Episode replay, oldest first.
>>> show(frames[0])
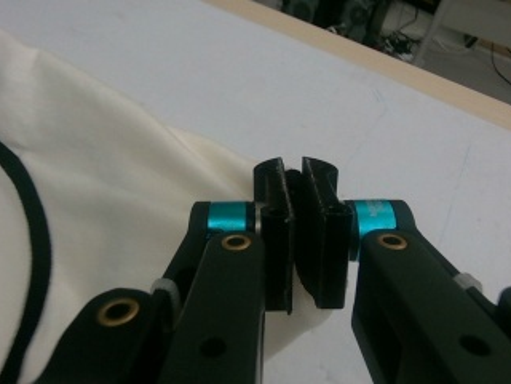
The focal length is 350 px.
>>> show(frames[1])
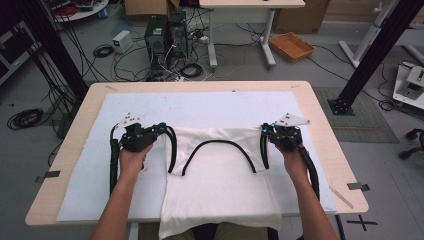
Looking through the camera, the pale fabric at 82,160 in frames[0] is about 186 millimeters away.
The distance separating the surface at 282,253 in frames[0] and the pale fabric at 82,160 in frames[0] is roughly 146 millimeters.
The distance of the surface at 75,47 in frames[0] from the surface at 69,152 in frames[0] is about 158 millimeters.
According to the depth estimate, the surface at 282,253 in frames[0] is 84 millimeters from the camera.
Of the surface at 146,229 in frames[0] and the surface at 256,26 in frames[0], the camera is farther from the surface at 256,26 in frames[0].
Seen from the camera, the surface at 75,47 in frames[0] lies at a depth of 296 millimeters.
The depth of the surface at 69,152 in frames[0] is 188 millimeters.
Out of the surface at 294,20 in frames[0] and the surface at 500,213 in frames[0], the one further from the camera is the surface at 294,20 in frames[0].
